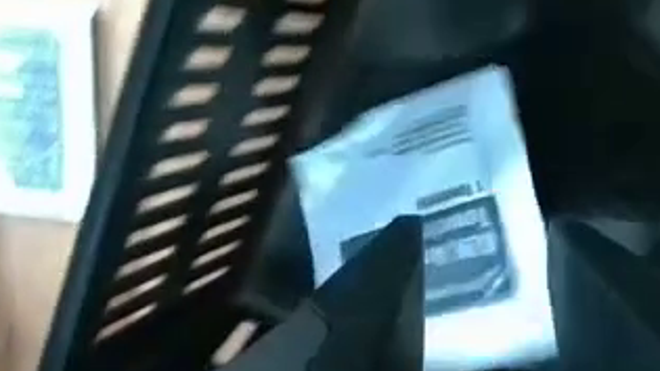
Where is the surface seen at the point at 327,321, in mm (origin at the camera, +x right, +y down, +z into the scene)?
(0, 14, 71)

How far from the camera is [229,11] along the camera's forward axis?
123mm

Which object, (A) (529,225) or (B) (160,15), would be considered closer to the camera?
(B) (160,15)

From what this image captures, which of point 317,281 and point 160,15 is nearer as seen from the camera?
point 160,15

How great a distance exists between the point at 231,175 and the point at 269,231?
25mm

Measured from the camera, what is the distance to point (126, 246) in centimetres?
13.2

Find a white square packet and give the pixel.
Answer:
[426, 206]

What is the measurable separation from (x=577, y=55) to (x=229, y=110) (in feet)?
0.242

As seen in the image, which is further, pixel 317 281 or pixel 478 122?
pixel 317 281

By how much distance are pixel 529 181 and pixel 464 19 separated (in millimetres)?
38

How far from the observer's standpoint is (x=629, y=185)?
14.3cm

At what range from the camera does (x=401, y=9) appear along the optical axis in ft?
0.482

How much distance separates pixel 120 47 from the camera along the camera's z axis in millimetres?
172

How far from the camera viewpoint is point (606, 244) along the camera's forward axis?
3.56 inches

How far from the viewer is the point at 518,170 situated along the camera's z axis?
142mm

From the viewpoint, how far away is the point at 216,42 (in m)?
0.125

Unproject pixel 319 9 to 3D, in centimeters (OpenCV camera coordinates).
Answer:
(-0.2, -3.9, 14.9)
